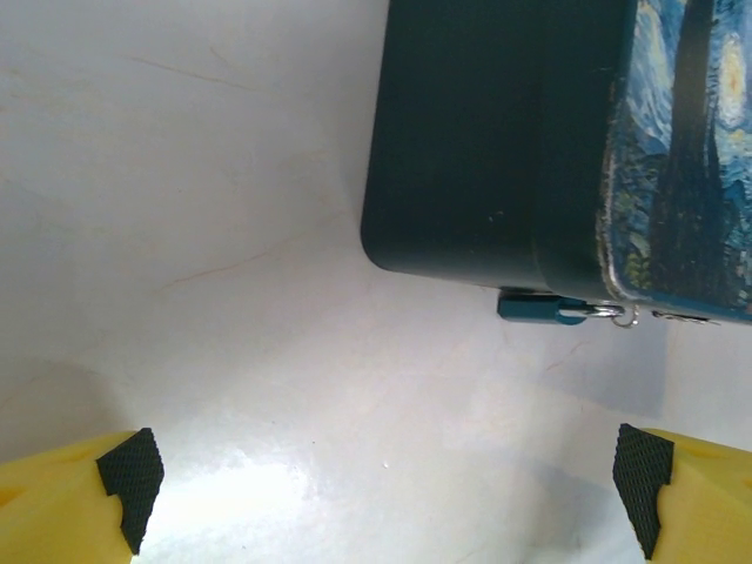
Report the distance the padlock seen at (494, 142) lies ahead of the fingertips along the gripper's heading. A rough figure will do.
0.03 meters
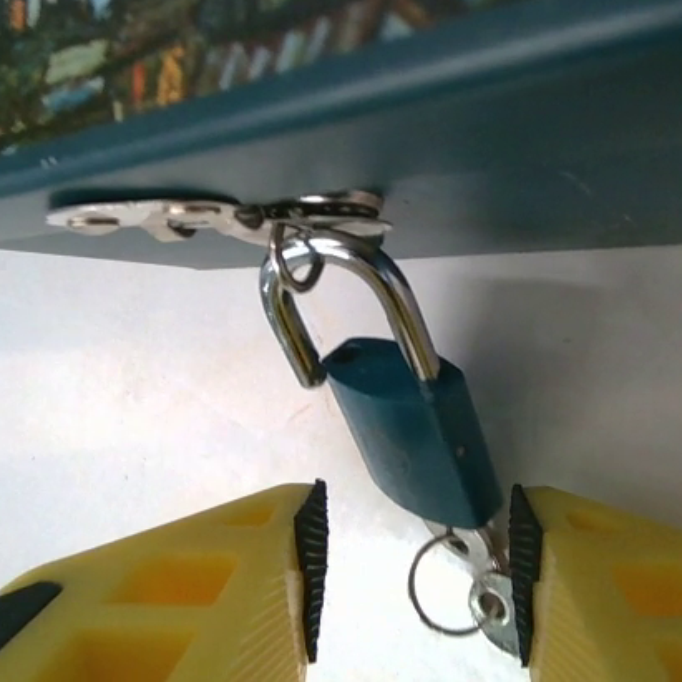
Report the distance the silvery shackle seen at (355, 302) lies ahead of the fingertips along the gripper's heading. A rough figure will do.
0.04 meters
